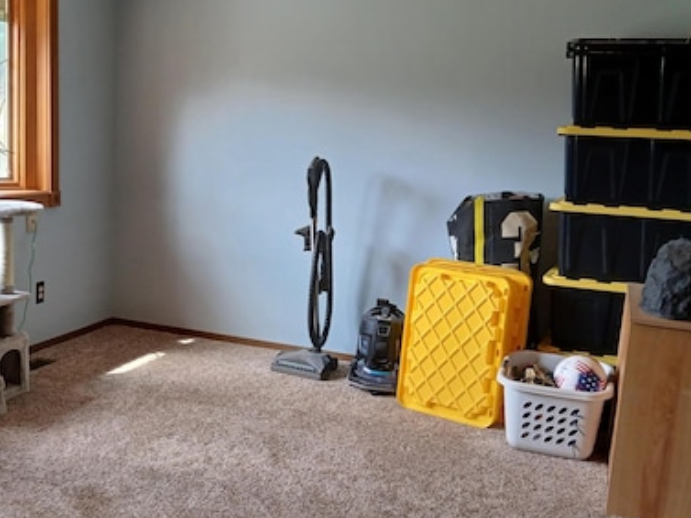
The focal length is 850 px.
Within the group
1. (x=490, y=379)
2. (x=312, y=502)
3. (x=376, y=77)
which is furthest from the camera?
(x=376, y=77)

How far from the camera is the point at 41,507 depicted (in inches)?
101

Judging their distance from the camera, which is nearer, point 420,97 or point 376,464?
point 376,464

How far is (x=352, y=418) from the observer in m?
3.52

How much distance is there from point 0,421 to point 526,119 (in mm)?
2594

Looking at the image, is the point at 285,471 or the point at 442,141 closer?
the point at 285,471

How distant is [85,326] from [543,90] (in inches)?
105

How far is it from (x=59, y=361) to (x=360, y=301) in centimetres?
151

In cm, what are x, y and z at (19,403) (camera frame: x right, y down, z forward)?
(-135, 60, 344)

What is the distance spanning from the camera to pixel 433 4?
4.02m

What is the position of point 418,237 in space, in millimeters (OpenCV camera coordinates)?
(351, -106, 4166)

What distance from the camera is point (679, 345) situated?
2669 mm

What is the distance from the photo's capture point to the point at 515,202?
372 centimetres

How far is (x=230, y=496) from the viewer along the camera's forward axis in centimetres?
272

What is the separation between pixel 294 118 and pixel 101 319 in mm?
1603

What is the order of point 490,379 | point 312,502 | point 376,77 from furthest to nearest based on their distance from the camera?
point 376,77
point 490,379
point 312,502

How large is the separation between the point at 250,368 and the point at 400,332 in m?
0.76

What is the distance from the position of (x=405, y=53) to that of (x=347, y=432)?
1832 millimetres

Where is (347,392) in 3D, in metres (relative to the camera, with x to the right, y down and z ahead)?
(0.01, 0.60, 3.84)

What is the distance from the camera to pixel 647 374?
106 inches

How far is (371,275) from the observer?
4.28 meters

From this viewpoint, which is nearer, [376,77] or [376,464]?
[376,464]

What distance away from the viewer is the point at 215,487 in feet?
9.12
